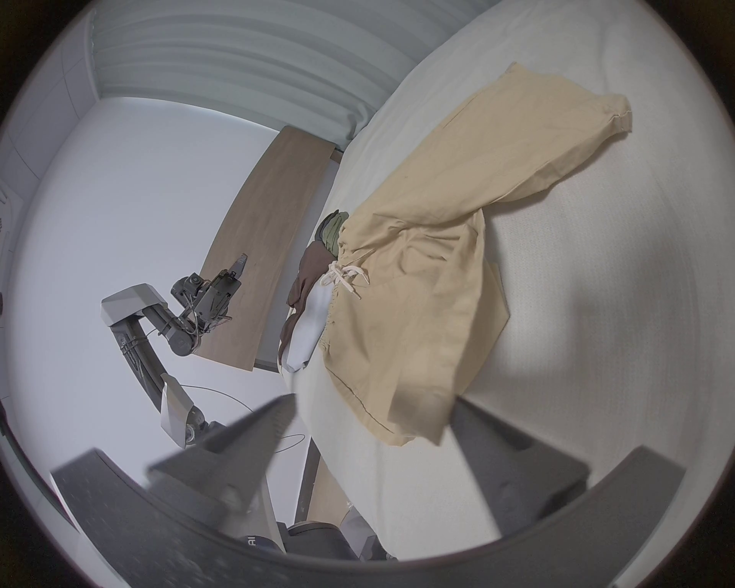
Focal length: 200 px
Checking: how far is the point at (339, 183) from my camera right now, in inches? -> ~35.2 in
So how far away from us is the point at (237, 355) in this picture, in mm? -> ~836 mm
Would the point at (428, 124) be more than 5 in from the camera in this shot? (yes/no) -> yes
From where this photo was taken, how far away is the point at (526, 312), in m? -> ~0.110 m
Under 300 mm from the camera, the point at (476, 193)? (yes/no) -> yes
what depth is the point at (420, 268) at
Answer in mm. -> ~217 mm
